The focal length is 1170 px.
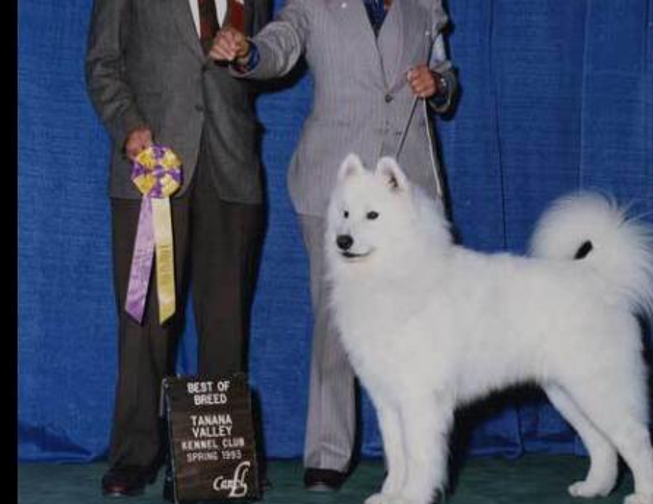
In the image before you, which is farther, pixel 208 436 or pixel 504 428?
pixel 504 428

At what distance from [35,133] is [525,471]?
8.14 feet

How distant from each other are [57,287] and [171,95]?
113cm

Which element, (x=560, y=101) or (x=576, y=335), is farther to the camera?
(x=560, y=101)

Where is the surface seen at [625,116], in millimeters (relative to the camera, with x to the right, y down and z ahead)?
(1342, -608, 5178)

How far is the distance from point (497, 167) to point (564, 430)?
1234mm

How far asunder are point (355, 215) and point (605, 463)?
1.36m

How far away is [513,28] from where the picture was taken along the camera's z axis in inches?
202

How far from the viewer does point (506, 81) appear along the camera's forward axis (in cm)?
514

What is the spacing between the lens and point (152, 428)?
174 inches

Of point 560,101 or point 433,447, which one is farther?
point 560,101

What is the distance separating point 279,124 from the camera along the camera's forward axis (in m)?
5.08

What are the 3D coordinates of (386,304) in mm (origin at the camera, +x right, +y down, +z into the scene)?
(205, 180, 4008)

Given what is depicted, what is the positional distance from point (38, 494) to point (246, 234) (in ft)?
4.03

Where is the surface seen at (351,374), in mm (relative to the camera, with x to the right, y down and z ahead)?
(96, 470, 4509)

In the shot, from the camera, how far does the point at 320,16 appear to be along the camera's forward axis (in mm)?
4296

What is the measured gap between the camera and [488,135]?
515 centimetres

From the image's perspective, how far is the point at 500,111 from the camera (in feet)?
16.9

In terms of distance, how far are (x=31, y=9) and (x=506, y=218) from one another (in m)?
2.23

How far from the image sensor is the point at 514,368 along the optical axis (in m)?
4.17

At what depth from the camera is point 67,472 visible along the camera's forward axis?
15.7 ft
